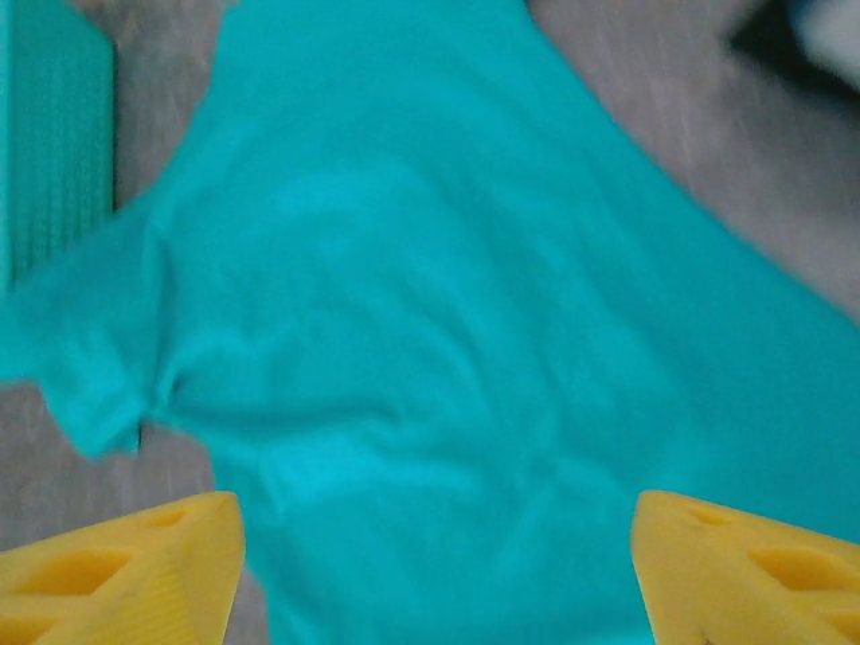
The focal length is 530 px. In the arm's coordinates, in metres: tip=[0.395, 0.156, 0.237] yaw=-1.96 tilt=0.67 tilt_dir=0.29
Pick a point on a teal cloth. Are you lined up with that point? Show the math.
Teal cloth: at (444, 325)
Spot straight below the gripper: (612, 399)
Error right in the image ≈ -0.099 m
Error up in the image ≈ 0.041 m
Image right, in the arm's axes = (cos(yaw), sin(yaw)) = (cos(-1.96), sin(-1.96)) = (-0.379, -0.925)
Image up, in the arm's axes = (-sin(yaw), cos(yaw)) = (0.925, -0.379)
Move = error right × image right + error up × image up = -0.099 × (-0.379, -0.925) + 0.041 × (0.925, -0.379) = (0.075, 0.076) m
New position = tip + move = (0.395, 0.156) + (0.075, 0.076) = (0.470, 0.232) m
Distance to move = √(0.075² + 0.076²) = 0.107 m
Lined up (within 0.02 m)? 0.107 ≥ 0.02, so no
